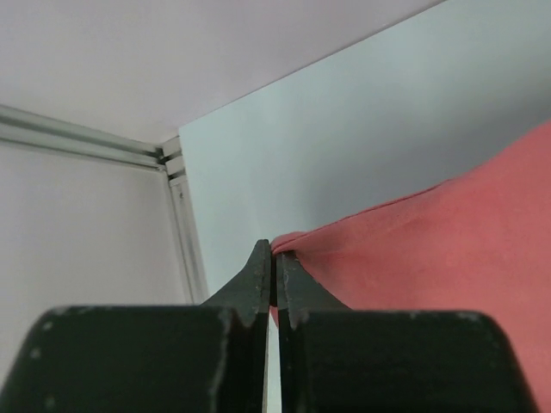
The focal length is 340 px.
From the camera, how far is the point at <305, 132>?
The camera is 38.4 centimetres from the point at <305, 132>.
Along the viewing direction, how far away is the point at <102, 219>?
About 42.1 centimetres.
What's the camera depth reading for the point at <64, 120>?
I'd say 37.8 centimetres.
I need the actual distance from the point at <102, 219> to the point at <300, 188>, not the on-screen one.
Roughly 25.3 centimetres in a straight line.
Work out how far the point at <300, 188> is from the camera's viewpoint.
Roughly 38.5 centimetres.
